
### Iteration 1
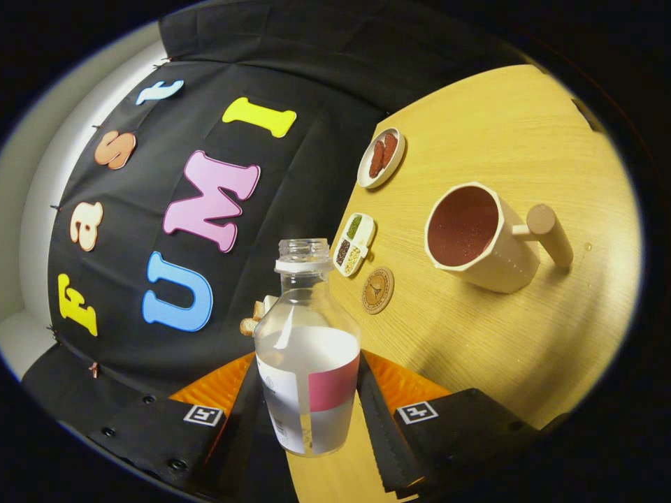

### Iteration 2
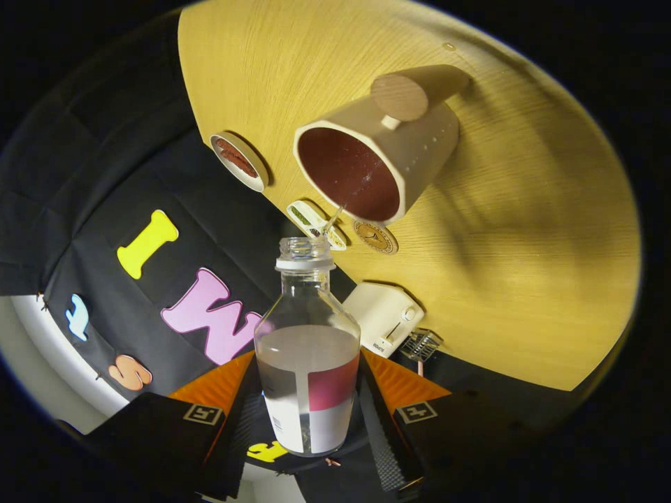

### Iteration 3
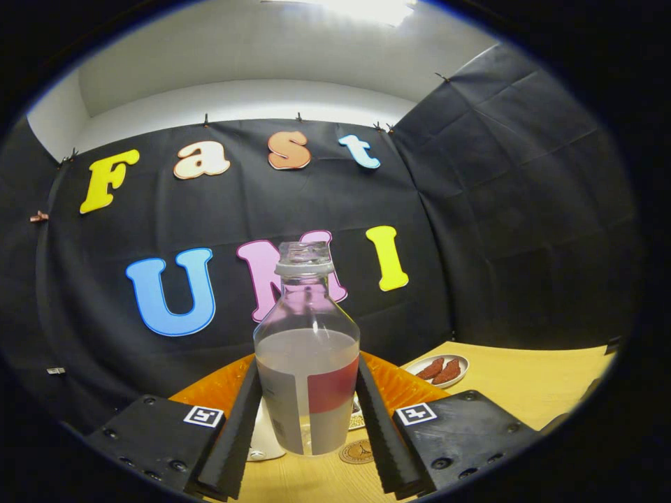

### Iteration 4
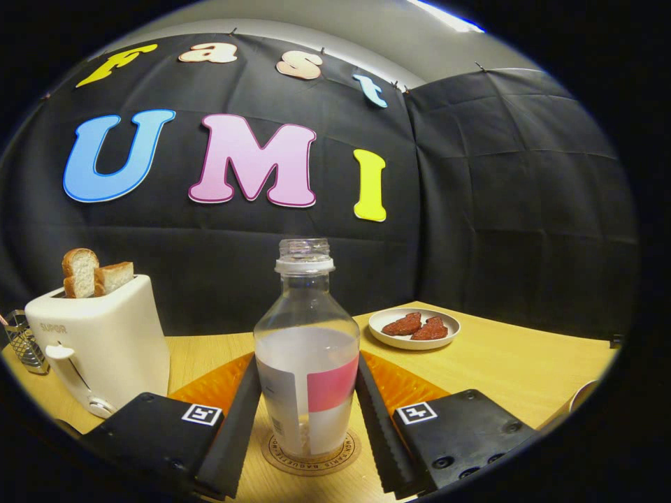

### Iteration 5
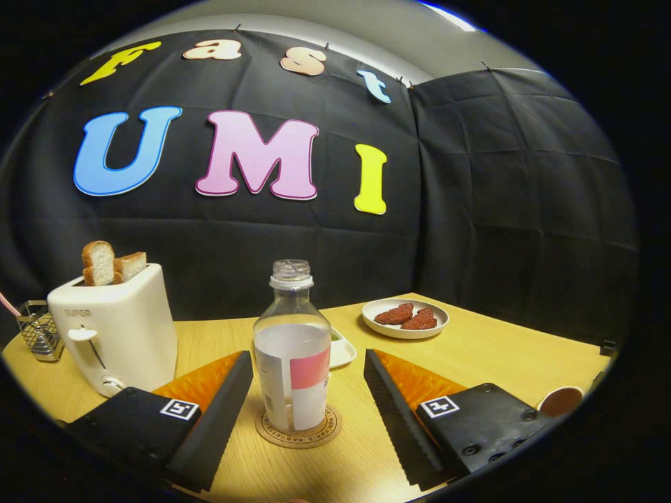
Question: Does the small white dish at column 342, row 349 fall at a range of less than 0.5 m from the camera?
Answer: yes

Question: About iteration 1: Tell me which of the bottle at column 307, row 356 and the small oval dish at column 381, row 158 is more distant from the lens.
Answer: small oval dish

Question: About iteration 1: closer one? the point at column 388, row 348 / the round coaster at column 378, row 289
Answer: point at column 388, row 348

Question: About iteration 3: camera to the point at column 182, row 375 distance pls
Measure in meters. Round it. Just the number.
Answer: 0.47

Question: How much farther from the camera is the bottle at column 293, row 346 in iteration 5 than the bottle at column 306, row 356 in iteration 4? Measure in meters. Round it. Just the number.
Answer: 0.04

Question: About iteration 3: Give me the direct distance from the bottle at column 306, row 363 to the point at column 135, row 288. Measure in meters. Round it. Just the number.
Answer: 0.71

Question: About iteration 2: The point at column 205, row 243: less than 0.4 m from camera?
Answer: no

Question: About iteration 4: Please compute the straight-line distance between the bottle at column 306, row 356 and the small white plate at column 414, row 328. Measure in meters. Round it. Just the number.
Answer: 0.42

